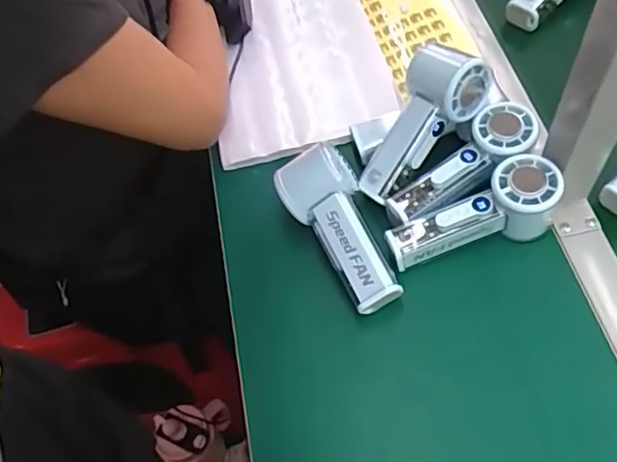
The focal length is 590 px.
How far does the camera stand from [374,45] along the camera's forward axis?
2.218ft

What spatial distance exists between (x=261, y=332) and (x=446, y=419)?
0.170m

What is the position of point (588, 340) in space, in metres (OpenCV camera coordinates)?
(0.217, 0.085, 0.445)

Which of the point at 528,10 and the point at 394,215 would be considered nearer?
the point at 394,215

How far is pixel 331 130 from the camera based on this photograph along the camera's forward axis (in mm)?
615

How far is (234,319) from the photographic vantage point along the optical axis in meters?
0.519

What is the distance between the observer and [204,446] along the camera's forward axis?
38.69 inches

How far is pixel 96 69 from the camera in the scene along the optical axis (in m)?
0.430

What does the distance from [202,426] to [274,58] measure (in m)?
0.619

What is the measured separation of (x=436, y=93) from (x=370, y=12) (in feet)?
0.784

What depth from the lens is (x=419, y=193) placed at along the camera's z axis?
519 mm

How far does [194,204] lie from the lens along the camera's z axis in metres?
0.690

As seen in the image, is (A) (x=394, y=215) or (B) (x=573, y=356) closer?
(B) (x=573, y=356)

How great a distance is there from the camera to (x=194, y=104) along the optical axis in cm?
49.5

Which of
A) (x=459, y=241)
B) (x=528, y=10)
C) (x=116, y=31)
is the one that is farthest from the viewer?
(x=528, y=10)

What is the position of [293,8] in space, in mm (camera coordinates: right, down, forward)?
(-18, -270, 711)

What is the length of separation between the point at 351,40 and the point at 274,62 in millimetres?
98

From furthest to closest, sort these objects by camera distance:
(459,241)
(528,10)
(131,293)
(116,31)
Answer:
1. (131,293)
2. (528,10)
3. (459,241)
4. (116,31)

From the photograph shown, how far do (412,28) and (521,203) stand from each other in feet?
0.966

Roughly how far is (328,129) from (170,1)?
0.725 feet

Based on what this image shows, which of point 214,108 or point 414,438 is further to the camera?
point 214,108

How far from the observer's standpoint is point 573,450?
16.63 inches

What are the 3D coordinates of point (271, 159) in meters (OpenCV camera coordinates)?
(-0.037, -0.073, 0.595)
